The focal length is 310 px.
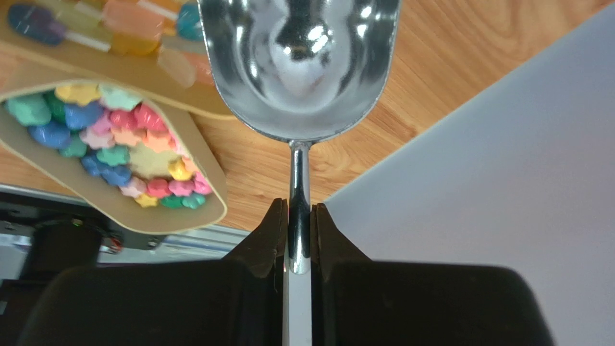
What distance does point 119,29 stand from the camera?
0.558 feet

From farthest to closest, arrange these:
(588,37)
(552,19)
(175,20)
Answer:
(588,37), (552,19), (175,20)

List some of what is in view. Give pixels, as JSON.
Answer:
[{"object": "shiny metal scoop", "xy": [300, 65]}]

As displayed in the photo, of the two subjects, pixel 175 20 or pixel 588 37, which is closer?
pixel 175 20

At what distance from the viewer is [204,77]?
0.704ft

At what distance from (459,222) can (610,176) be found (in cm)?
12.8

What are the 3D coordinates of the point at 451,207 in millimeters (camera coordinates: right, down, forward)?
(166, 40, 345)

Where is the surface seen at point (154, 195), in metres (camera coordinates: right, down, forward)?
(-0.147, 0.023, 0.304)

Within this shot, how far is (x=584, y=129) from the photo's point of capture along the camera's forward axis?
0.895ft

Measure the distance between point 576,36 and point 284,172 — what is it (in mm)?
306

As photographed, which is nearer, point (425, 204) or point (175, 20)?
point (175, 20)

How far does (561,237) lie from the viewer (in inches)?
10.55

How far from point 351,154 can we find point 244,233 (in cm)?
20.8

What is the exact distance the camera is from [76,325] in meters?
0.030

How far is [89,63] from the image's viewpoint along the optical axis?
6.39 inches

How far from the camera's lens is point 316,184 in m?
0.369

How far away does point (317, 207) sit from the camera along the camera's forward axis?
5.10 inches

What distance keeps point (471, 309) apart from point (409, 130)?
0.304 m
